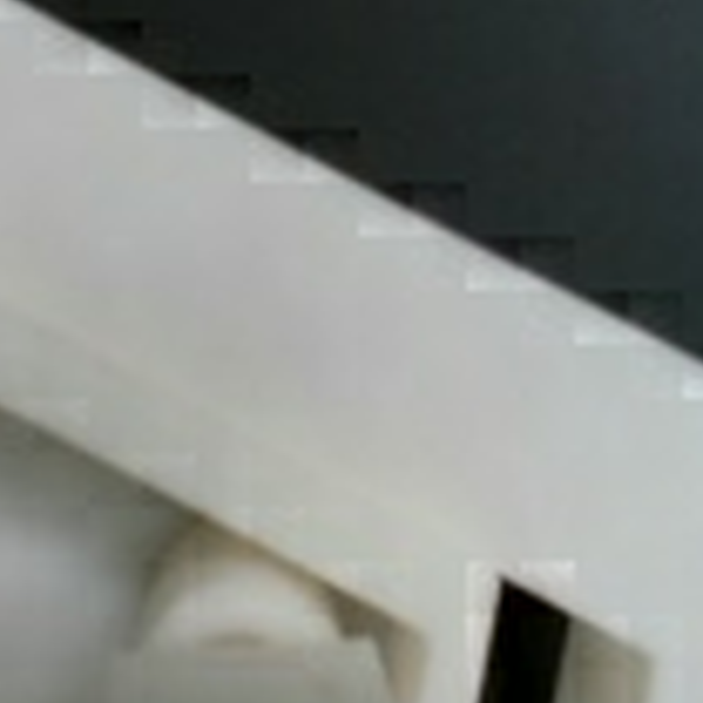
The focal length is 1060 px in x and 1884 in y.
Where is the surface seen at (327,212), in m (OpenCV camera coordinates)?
(-0.003, -0.009, 0.127)

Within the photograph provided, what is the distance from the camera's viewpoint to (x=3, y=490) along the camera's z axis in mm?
151

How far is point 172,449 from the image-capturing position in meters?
0.128

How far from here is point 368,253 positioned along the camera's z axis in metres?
0.128

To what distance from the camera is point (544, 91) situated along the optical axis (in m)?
0.157

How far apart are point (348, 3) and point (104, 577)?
0.058m

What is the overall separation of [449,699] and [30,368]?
0.182 ft

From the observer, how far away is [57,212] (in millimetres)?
124

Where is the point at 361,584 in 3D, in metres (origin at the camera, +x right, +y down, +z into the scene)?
(0.001, 0.016, 0.131)

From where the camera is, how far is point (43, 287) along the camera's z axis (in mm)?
125

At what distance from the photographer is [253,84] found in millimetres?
152

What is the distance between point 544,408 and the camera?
13.1 cm

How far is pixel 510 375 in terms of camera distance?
130mm

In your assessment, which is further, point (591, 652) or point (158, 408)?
point (591, 652)

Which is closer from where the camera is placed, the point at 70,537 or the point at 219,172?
the point at 219,172

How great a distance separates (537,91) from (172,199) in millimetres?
58

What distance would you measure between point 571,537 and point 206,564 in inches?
1.74

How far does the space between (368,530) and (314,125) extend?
0.039 meters

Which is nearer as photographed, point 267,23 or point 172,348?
point 172,348

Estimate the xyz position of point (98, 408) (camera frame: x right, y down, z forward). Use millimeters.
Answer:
(-31, 4, 127)
